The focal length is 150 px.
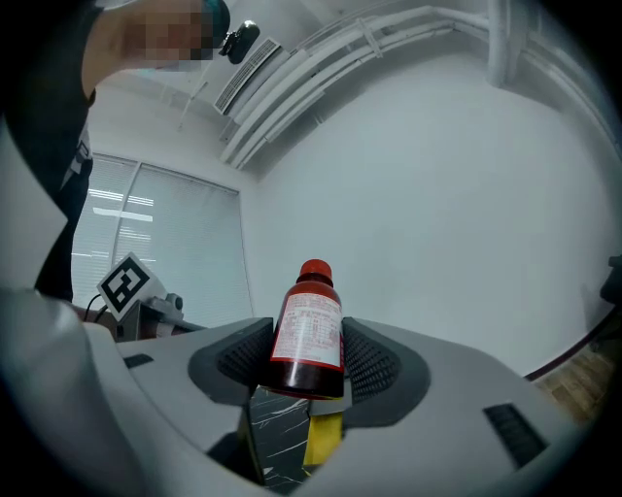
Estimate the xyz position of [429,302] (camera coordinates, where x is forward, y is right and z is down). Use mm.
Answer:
(687, 682, 323)

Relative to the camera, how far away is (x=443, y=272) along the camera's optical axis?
658 millimetres

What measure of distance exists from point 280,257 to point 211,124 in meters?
2.21

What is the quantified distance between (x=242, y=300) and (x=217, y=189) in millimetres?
1208

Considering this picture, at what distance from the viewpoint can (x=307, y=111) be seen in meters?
1.44

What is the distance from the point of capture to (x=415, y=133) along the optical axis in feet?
2.47

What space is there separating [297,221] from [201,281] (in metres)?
0.98

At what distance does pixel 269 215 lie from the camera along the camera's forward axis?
1591 millimetres

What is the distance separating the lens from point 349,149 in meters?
1.07

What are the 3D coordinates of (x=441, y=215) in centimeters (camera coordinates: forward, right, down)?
(67.8, 75.7, -18.4)

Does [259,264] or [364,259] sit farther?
[259,264]

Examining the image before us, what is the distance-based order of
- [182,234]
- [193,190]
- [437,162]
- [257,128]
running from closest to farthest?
[437,162] < [182,234] < [193,190] < [257,128]

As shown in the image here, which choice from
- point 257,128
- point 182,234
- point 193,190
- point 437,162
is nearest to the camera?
point 437,162

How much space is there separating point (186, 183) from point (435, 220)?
207.3cm

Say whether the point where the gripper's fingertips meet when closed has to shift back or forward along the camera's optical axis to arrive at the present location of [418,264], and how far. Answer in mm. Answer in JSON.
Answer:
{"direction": "forward", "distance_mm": 641}

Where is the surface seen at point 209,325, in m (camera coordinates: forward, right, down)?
(0.957, -0.816, 0.635)

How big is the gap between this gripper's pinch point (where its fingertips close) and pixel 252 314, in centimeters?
142.2

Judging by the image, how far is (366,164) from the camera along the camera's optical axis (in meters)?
0.98

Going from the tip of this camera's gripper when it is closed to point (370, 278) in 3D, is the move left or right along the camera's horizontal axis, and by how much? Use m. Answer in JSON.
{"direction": "right", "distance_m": 0.394}

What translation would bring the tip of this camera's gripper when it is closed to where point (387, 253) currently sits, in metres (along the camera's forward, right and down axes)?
(0.753, 0.483, -0.008)

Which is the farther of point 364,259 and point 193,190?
point 193,190

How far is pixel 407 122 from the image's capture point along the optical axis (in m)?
0.78

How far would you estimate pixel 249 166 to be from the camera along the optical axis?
1859 mm

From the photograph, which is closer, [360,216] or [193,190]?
[360,216]

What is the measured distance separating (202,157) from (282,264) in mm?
1561

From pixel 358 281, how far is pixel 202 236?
1.36 m

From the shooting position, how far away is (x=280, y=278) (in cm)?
140.0
